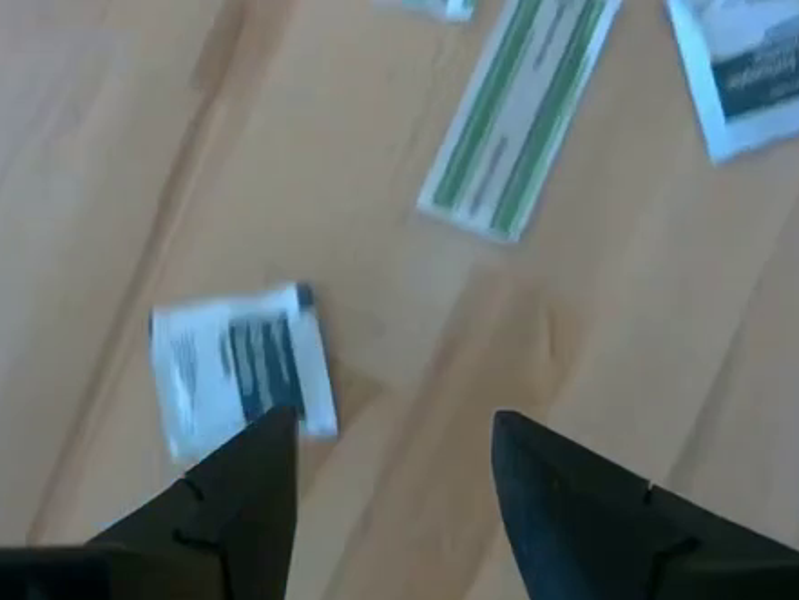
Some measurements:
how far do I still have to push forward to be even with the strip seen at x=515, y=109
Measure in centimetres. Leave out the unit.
10.7
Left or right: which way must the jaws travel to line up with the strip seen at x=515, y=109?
right
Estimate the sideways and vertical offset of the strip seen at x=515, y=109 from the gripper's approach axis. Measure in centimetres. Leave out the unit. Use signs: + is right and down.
[4.3, -5.8]
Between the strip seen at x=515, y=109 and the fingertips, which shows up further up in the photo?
the strip seen at x=515, y=109
